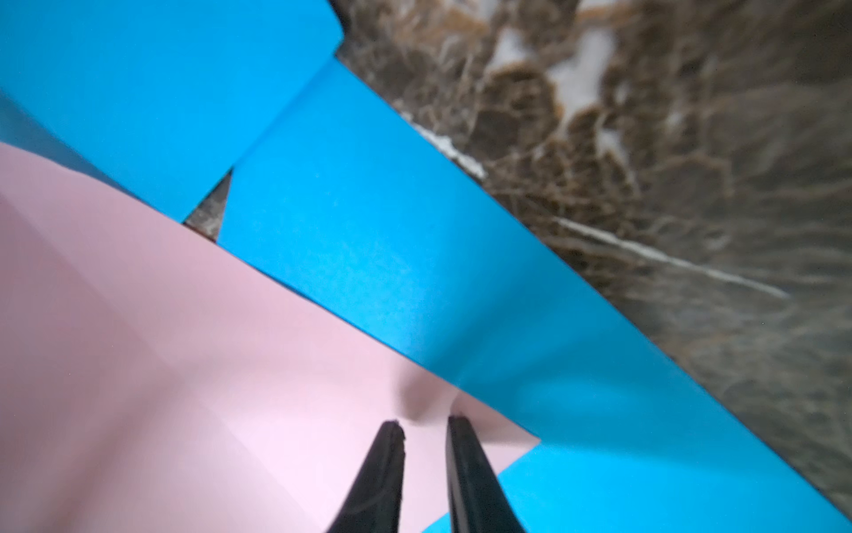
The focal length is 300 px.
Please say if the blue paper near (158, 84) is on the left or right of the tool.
left
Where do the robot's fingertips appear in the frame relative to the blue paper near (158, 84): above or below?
below
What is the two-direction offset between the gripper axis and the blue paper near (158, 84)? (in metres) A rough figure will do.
left 0.06 and up 0.09
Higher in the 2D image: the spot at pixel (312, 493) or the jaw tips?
the jaw tips
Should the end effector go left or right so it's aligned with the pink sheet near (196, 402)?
left
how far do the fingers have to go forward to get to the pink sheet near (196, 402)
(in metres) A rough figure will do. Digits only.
0.02
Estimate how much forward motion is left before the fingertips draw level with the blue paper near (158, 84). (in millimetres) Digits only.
12
